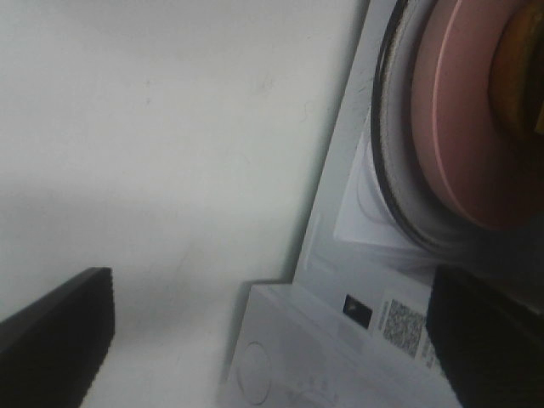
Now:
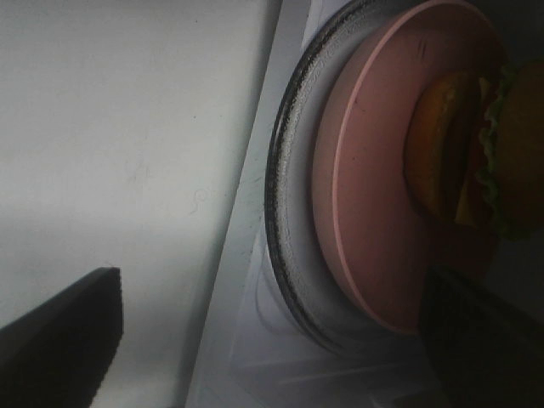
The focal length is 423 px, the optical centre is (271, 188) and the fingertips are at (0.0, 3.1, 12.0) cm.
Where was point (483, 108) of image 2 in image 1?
out of view
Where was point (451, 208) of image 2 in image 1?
[532, 118]
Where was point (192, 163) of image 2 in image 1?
[304, 79]
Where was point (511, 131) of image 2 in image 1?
out of view
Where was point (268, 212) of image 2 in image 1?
[374, 109]
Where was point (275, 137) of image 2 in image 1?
[382, 50]
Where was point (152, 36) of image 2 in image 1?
out of view
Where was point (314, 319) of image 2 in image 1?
[406, 213]
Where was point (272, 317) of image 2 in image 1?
[369, 207]
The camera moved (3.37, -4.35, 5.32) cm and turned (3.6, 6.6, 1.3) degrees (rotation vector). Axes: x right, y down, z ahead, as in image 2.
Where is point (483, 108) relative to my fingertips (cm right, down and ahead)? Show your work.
In image 1: out of view, so can't triangulate
Depth ≈ 26.2 cm
Right of the camera ≈ 12.9 cm
Down from the camera ≈ -4.9 cm
Offset = (right, down, depth) − fingertips = (12.9, -4.9, 26.2) − (0.0, 3.1, 12.0) = (12.9, -8.0, 14.2) cm
Between the fingers? no
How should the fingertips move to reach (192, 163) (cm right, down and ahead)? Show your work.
In image 1: (304, 79)
Lens distortion: small
Corrected for the turn = (304, 79) rotated by (-3.6, -6.6, -1.3) degrees = (253, 107)
Parallax in x = 253 − 192 = 61 px
Pixels from centre = 253 − 271 = -18 px
Depth = (focal length × move right − pixels from centre × move ahead) / parallax = (423 × 3.37 − (-18) × 5.32) / 61 = (1425.51 − (-95.76)) / 61 = 1521.27 / 61 = 24.9 cm
Right of the camera = (x − centre x) × depth / focal length = (192 − 271) × 24.9 / 423 = -4.7 cm
Down from the camera = (y − centre y) × depth / focal length = (163 − 188) × 24.9 / 423 = -1.5 cm
Offset = (right, down, depth) − fingertips = (-4.7, -1.5, 24.9) − (0.0, 3.1, 12.0) = (-4.7, -4.6, 12.9) cm
Between the fingers? no
